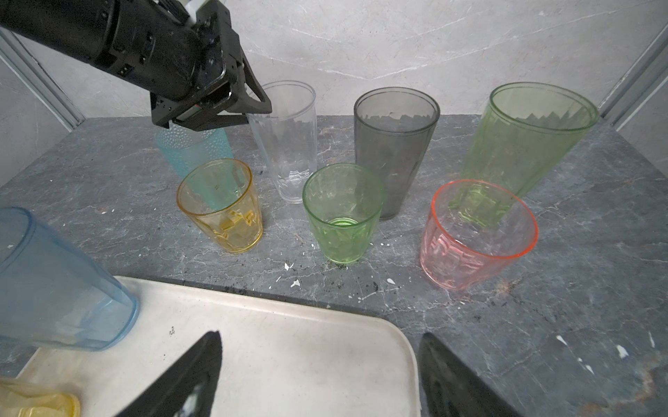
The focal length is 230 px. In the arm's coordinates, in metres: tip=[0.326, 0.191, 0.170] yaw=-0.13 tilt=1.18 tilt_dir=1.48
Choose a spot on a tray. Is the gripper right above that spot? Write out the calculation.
Tray: at (309, 361)
Where the gripper would land: (331, 388)
Offset right in the picture ≈ -0.021 m
Offset up in the picture ≈ 0.020 m
Picture right, in the arm's axes = (cos(yaw), sin(yaw)) = (cos(-0.13), sin(-0.13)) = (0.992, -0.130)
Picture up, in the arm's axes = (-sin(yaw), cos(yaw)) = (0.130, 0.992)
Move = offset right · picture right + offset up · picture up = -0.021 · (0.992, -0.130) + 0.020 · (0.130, 0.992) = (-0.018, 0.023) m
New position = tip + move = (0.326, 0.191) + (-0.018, 0.023) = (0.308, 0.214) m
Length of the move = √((-0.018)² + 0.023²) = 0.029 m
Lined up (within 0.02 m)? 0.029 ≥ 0.02, so no
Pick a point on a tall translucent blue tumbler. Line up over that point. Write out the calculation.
Tall translucent blue tumbler: at (66, 306)
Where the gripper would land: (331, 388)
Offset right in the picture ≈ -0.216 m
Offset up in the picture ≈ 0.047 m
Picture right, in the arm's axes = (cos(yaw), sin(yaw)) = (cos(-0.13), sin(-0.13)) = (0.992, -0.130)
Picture up, in the arm's axes = (-sin(yaw), cos(yaw)) = (0.130, 0.992)
Move = offset right · picture right + offset up · picture up = -0.216 · (0.992, -0.130) + 0.047 · (0.130, 0.992) = (-0.208, 0.075) m
New position = tip + move = (0.326, 0.191) + (-0.208, 0.075) = (0.118, 0.266) m
Length of the move = √((-0.208)² + 0.075²) = 0.221 m
Lined up before moving (within 0.02 m)? 0.221 ≥ 0.02, so no
